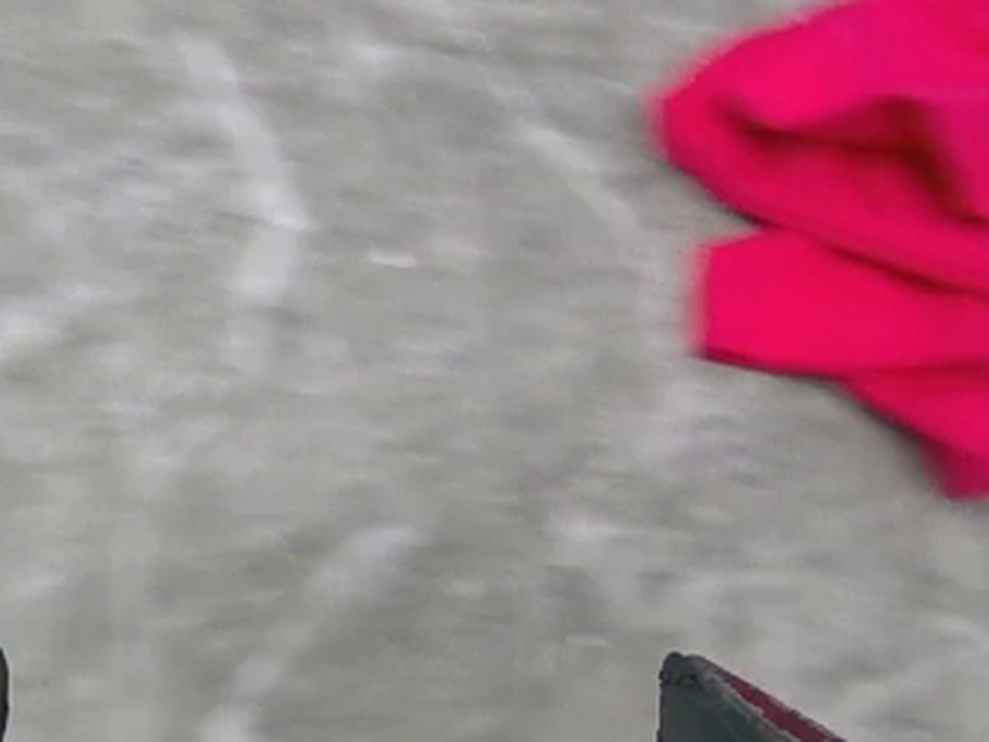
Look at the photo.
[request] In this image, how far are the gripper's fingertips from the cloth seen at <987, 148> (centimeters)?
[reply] 37.4 cm in a straight line.
